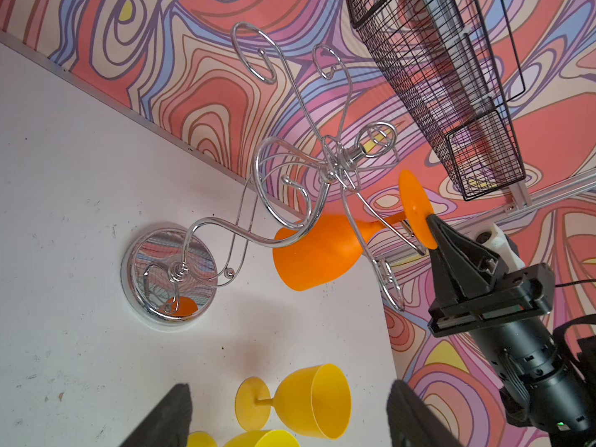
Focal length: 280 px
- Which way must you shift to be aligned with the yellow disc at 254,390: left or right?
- Left.
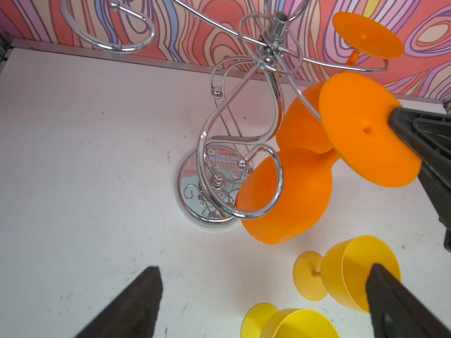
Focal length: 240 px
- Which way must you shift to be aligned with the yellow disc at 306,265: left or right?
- Right.
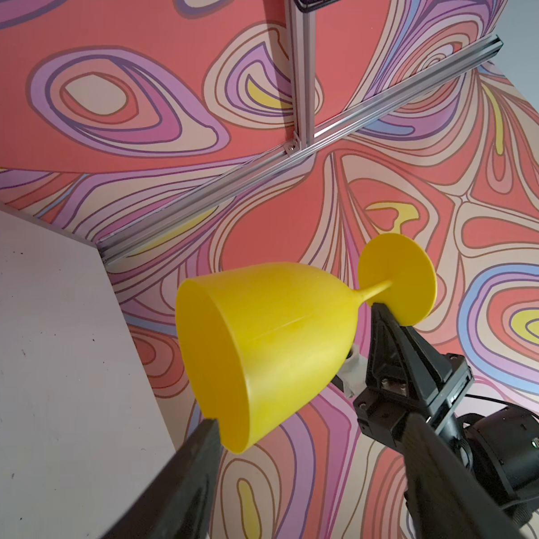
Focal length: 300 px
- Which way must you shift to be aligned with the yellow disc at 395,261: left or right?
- Right.
